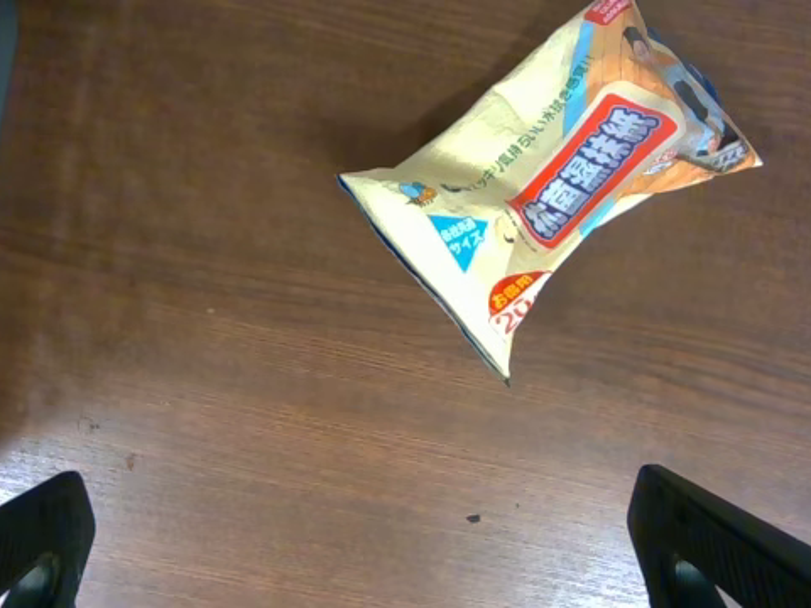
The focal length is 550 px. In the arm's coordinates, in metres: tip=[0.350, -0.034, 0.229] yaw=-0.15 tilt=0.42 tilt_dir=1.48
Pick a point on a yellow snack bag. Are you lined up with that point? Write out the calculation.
Yellow snack bag: at (602, 129)
Where the gripper would land: (373, 349)
Error right in the picture ≈ 0.116 m
Error up in the picture ≈ 0.120 m
Picture right, in the arm's axes = (cos(yaw), sin(yaw)) = (cos(-0.15), sin(-0.15)) = (0.989, -0.149)
Picture up, in the arm's axes = (-sin(yaw), cos(yaw)) = (0.149, 0.989)
Move = error right × picture right + error up × picture up = 0.116 × (0.989, -0.149) + 0.120 × (0.149, 0.989) = (0.133, 0.101) m
Goal = tip + move = (0.350, -0.034) + (0.133, 0.101) = (0.483, 0.067) m
Distance to move = √(0.133² + 0.101²) = 0.167 m
Lined up (within 0.02 m)? 0.167 ≥ 0.02, so no
